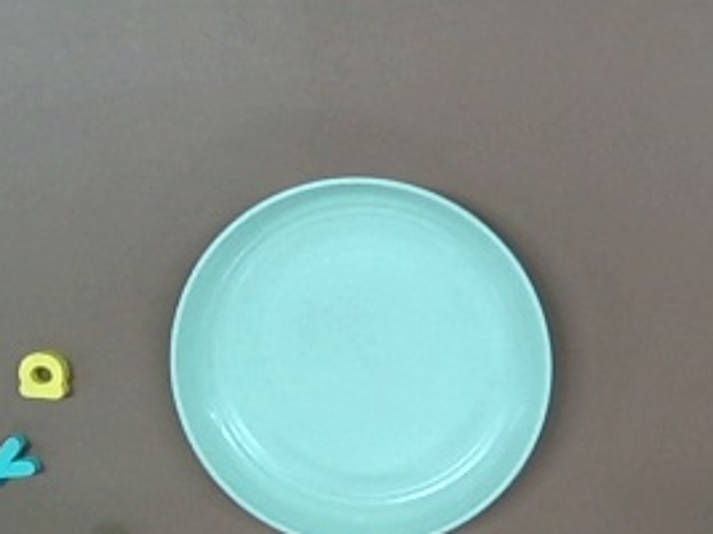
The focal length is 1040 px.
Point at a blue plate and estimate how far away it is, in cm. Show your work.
Pixel: (361, 335)
Edge pixels: (172, 364), (551, 364)
Apparent size = 551 - 172 = 379 px
Physical size: about 19.7 cm
Depth = focal length * physical size / apparent size = 1040 * 19.7 / 379 = 54.1 cm
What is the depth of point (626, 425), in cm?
56.4
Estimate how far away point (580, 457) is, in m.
0.57
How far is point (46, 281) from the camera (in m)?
0.56
